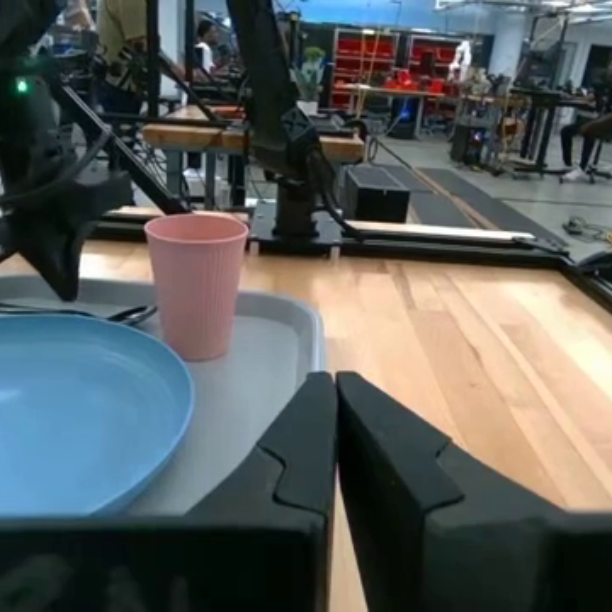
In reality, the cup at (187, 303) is 65 mm wide.
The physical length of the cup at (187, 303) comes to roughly 123 mm.
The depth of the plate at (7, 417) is 362 mm.
